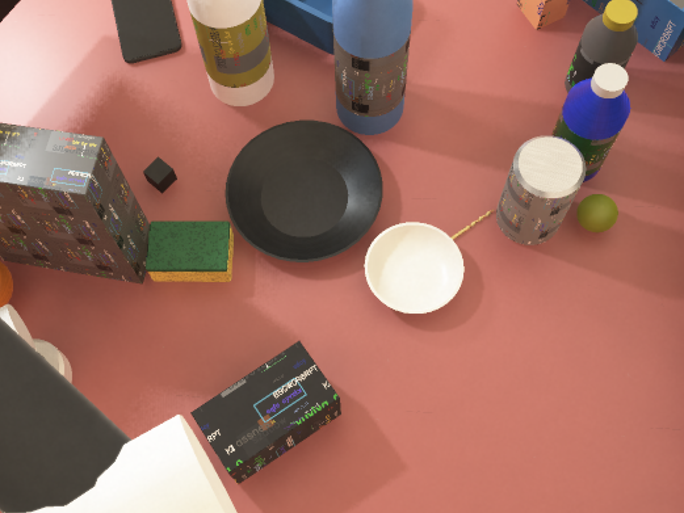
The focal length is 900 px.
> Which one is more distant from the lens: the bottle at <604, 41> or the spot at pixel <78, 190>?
Between the bottle at <604, 41> and the spot at pixel <78, 190>, the one lying at greater depth is the bottle at <604, 41>.
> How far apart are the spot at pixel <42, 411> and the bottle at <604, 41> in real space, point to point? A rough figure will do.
The vector from the spot at pixel <42, 411> to the bottle at <604, 41> has a length of 0.80 meters.
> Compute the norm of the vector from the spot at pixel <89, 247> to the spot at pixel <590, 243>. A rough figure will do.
Measured point to point, the spot at pixel <89, 247> and the spot at pixel <590, 243> are 0.51 meters apart.
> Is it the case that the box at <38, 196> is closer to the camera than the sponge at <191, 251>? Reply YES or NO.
YES
